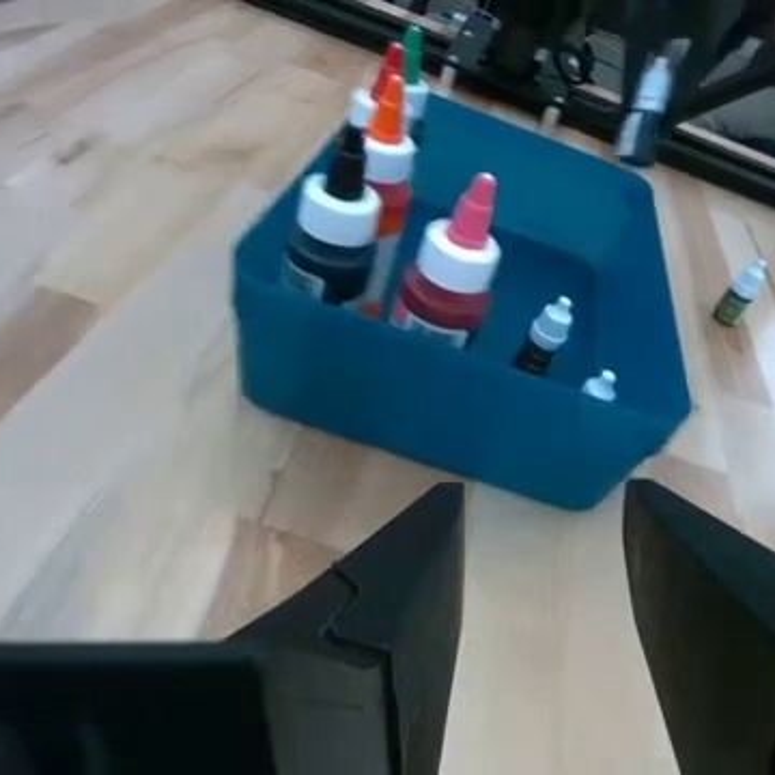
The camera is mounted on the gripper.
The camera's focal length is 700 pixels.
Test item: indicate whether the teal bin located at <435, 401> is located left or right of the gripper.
left
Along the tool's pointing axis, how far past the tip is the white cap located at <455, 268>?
~15.2 centimeters
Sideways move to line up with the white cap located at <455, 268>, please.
left by 2.2 centimeters
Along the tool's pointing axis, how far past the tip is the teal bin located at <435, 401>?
~16.2 centimeters
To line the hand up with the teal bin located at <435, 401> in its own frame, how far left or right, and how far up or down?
left by 3.1 centimeters and down by 4.2 centimeters
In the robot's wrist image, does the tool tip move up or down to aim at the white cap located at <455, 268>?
up
